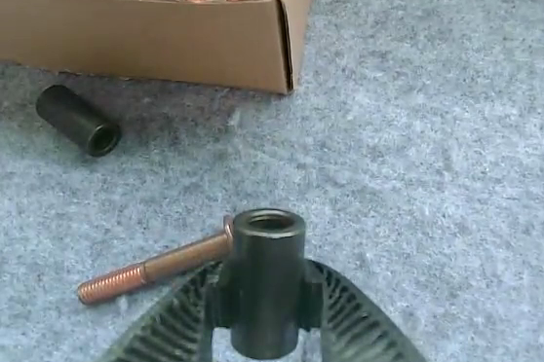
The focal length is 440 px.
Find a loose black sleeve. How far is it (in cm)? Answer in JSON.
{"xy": [80, 122], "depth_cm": 19.1}
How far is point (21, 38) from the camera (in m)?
0.190
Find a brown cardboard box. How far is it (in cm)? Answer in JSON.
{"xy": [146, 30], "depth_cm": 16.9}
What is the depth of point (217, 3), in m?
0.149
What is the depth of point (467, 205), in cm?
19.2
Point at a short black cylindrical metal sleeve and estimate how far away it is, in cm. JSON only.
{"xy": [264, 248], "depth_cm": 10.8}
